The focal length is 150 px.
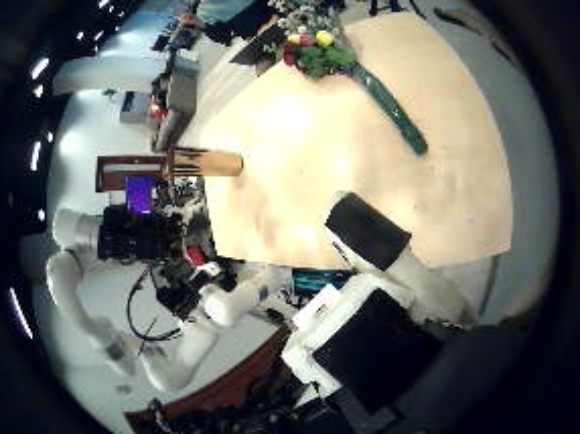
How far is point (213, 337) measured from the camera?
0.382m

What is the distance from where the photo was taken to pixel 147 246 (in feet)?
0.584

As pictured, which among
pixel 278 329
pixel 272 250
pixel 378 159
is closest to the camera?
pixel 378 159

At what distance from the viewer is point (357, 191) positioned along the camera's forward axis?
0.383 m

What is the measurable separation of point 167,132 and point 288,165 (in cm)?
342.5

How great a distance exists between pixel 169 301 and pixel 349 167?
49.9 centimetres

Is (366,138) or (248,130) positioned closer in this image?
(366,138)

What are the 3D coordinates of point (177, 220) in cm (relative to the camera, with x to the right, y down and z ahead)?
(-20.4, 0.9, 23.8)

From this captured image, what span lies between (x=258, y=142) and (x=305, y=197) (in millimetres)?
287

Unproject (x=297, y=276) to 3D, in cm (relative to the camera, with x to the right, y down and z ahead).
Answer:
(3.0, 24.0, 59.9)

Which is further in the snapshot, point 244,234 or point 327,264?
point 244,234

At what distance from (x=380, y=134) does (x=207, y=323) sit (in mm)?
741

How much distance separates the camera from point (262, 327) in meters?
1.639

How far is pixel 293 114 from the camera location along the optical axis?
1.451ft

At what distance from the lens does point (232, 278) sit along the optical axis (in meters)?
2.027

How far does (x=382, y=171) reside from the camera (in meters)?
0.340

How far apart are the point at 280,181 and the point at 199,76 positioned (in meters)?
3.466

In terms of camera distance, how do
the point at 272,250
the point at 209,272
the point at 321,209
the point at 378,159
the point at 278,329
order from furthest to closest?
1. the point at 278,329
2. the point at 272,250
3. the point at 321,209
4. the point at 378,159
5. the point at 209,272

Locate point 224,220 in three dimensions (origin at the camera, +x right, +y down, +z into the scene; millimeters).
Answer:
(-336, 19, 744)

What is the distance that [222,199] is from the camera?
28.66 inches

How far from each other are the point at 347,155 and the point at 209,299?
0.585 m

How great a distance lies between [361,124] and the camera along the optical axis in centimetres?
34.1

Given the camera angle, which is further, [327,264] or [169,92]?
[169,92]
